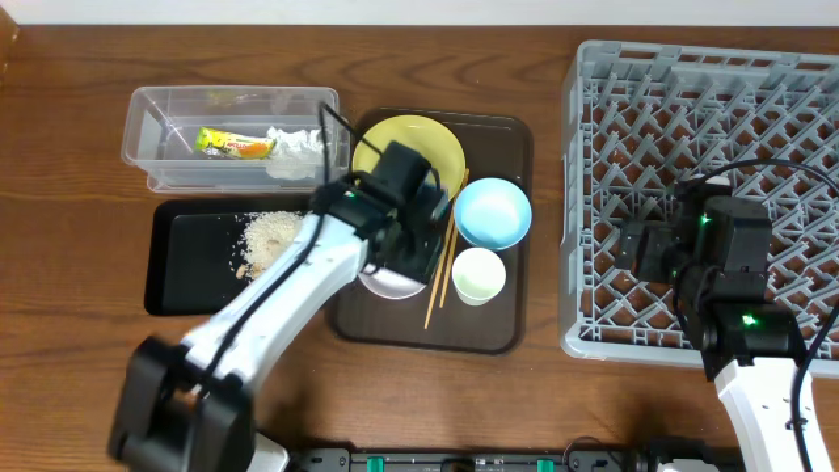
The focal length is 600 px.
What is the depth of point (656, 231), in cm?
67.8
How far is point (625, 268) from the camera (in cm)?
72.8
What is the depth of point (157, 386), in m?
0.420
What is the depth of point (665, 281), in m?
0.702
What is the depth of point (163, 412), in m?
0.459
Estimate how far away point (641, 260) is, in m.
0.693
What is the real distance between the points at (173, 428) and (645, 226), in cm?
53.3
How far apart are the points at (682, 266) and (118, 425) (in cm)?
55.5
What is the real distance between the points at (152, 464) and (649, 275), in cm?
54.7
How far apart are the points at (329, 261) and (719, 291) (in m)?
0.366
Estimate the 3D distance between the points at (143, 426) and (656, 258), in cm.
55.1
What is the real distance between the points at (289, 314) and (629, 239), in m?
0.423
